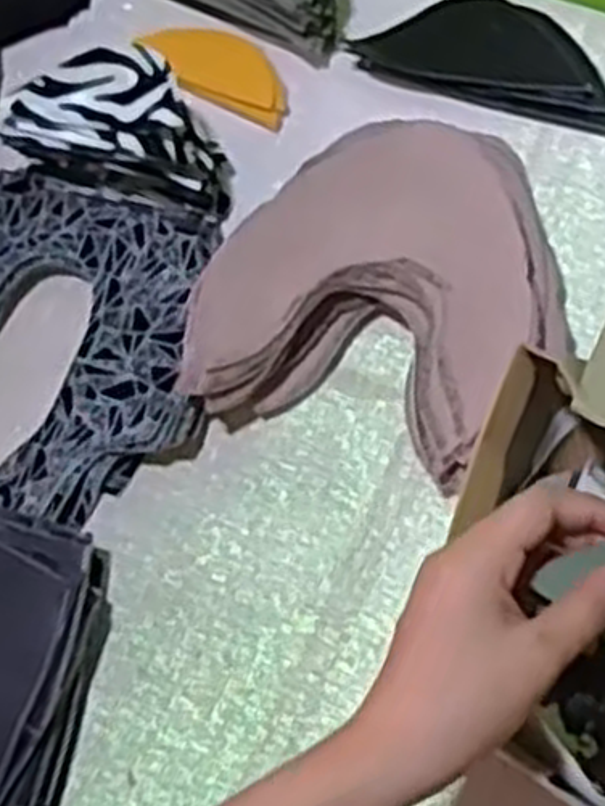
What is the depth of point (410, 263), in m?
0.613
